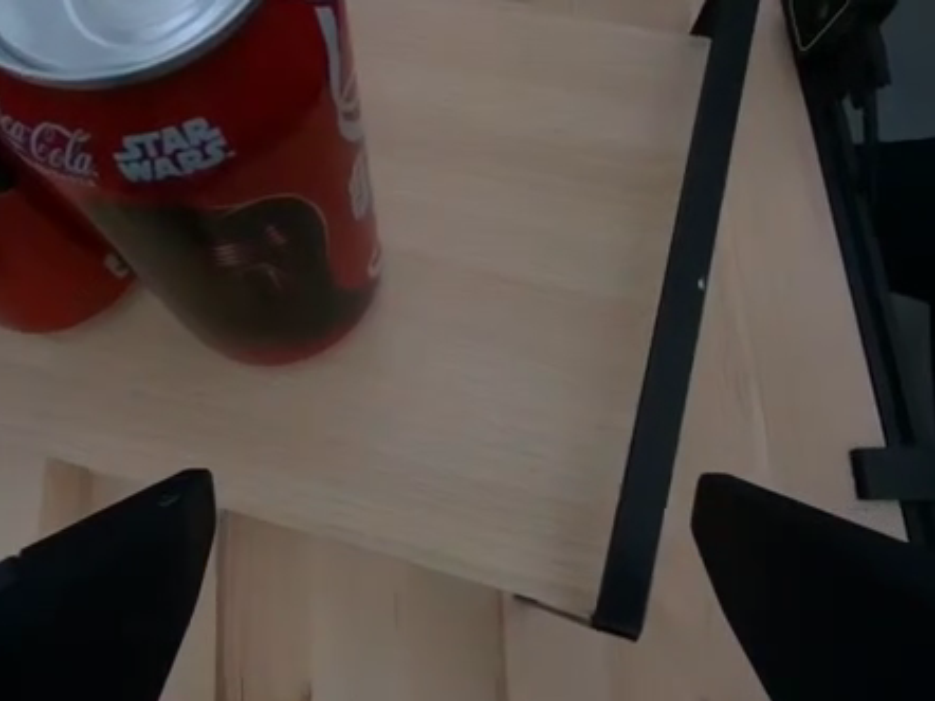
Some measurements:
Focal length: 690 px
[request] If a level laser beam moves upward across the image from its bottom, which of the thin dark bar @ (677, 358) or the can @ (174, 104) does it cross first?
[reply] the thin dark bar
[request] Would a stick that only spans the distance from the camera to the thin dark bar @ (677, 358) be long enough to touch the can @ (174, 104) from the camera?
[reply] yes
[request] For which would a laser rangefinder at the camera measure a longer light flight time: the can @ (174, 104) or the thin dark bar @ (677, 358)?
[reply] the thin dark bar
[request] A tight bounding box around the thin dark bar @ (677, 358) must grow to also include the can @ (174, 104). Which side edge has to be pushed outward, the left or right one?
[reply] left
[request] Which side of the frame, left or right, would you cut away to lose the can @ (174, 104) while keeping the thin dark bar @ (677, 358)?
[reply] left
